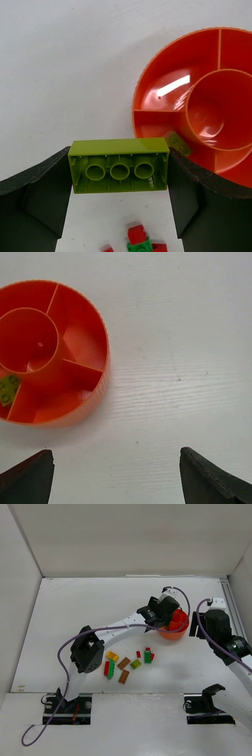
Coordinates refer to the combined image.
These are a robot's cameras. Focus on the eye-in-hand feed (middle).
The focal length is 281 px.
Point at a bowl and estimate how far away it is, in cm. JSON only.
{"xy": [97, 385], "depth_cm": 26.7}
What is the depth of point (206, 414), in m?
0.362
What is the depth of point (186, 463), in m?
0.130
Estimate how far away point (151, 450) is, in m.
0.356
